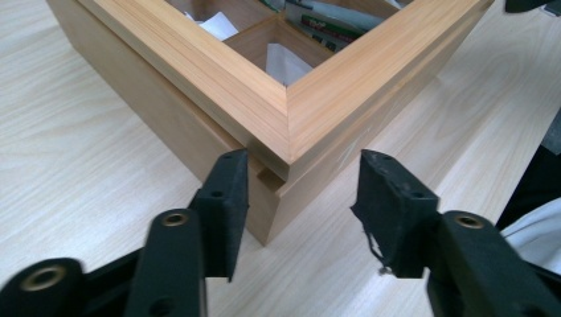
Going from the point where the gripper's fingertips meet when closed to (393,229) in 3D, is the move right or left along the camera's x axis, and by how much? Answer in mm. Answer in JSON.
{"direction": "right", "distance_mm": 20}

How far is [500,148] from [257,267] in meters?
0.22

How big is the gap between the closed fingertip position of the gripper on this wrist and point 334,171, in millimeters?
67

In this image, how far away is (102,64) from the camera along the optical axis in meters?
0.20

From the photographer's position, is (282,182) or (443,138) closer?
(282,182)

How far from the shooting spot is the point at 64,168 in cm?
18.0

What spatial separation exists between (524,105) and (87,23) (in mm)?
356

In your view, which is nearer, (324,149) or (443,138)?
(324,149)

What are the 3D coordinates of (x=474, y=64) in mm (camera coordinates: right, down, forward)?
(198, -96, 289)

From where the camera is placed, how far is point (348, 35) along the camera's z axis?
0.15 meters

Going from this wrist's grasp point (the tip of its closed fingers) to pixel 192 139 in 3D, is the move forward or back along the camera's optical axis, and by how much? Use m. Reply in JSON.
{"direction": "forward", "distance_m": 0.030}

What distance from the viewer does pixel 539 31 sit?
1.117 ft

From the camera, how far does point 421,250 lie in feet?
0.25

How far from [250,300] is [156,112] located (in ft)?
0.39

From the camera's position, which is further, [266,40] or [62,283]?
[266,40]

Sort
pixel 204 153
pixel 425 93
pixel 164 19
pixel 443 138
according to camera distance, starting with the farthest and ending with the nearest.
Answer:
1. pixel 425 93
2. pixel 443 138
3. pixel 204 153
4. pixel 164 19

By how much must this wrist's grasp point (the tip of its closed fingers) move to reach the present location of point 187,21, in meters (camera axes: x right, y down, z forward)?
(-0.048, -0.062, 0.004)

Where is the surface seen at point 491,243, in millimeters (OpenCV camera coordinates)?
(45, 18, 60)

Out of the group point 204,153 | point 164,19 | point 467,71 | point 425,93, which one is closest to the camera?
point 164,19

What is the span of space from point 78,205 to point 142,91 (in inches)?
3.07

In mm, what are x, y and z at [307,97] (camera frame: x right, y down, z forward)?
(9, -20, 96)

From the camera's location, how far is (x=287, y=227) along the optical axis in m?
0.18

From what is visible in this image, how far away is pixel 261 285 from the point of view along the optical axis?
0.16 meters

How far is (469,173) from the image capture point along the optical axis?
21.6 centimetres

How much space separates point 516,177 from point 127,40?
275 mm

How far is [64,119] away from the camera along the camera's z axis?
19.9 centimetres

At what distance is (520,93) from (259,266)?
295 millimetres
